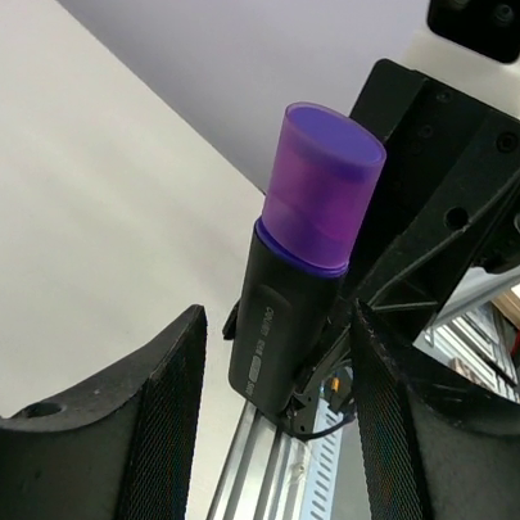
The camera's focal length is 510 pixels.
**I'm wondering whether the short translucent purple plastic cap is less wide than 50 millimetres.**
yes

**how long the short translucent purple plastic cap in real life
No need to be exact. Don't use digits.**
thirty-four millimetres

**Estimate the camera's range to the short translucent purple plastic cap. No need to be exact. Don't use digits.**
one hundred four millimetres

